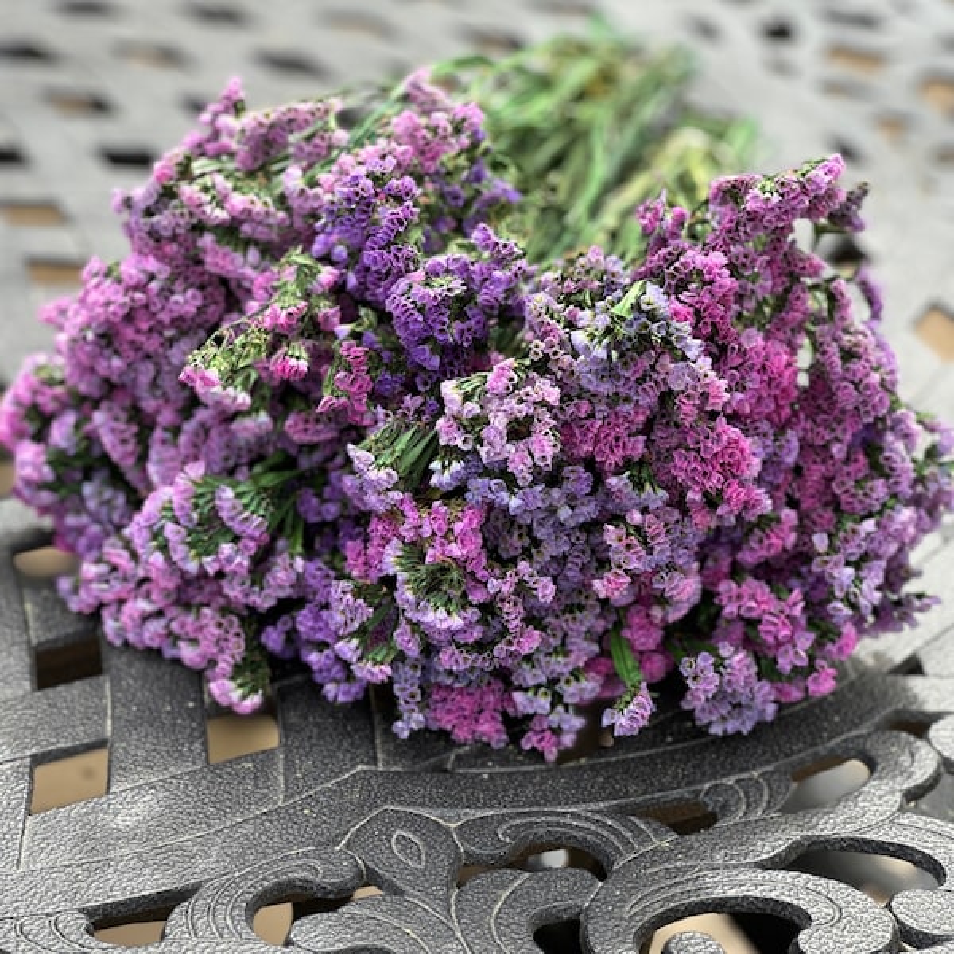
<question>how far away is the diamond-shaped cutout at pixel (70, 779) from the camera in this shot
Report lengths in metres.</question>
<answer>About 0.654 m from the camera.</answer>
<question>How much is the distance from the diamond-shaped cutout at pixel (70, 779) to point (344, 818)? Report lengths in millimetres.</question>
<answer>It's about 179 mm.</answer>
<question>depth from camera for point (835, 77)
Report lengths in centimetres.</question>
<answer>Roughly 81.9 cm.</answer>
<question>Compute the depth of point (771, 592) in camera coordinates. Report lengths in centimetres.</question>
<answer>It's 52.4 cm away.</answer>
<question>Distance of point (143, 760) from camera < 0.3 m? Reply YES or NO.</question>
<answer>NO</answer>
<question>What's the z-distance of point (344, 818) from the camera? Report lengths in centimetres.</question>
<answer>Its depth is about 50.2 cm.</answer>
